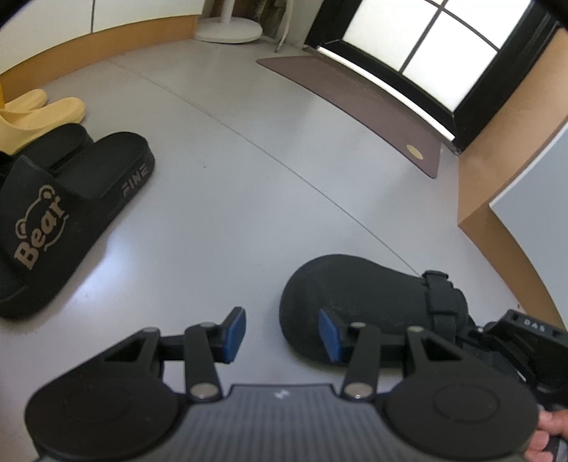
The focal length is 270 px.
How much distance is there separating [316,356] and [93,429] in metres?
0.201

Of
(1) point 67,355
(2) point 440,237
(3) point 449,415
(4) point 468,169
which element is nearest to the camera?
(3) point 449,415

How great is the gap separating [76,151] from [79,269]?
156mm

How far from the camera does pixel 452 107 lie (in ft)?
2.228

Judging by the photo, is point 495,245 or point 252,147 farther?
point 495,245

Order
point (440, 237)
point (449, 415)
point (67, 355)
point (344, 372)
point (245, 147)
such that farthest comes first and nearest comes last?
1. point (440, 237)
2. point (245, 147)
3. point (344, 372)
4. point (67, 355)
5. point (449, 415)

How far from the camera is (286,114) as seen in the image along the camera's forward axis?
45.9cm

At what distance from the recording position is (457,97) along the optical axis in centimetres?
63.8

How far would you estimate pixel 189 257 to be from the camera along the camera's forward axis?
249 millimetres

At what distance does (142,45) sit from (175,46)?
0.101 meters

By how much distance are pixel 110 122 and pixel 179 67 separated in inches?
10.56

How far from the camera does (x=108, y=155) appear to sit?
241 millimetres

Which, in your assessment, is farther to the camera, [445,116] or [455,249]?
[445,116]

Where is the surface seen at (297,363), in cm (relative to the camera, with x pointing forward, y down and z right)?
(22.9, 10.4, 1.4)

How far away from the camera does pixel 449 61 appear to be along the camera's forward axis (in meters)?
0.569

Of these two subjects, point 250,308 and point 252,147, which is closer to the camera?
point 250,308

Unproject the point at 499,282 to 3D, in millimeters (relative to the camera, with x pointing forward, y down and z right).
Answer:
(442, 71, 493)

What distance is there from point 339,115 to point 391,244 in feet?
1.155

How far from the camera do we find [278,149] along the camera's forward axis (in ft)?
1.274

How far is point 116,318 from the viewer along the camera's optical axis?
0.193m

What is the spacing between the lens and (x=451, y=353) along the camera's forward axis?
0.232 ft

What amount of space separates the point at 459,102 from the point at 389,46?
0.314 metres

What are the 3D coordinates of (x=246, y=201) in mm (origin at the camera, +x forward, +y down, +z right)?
(311, -59, -42)
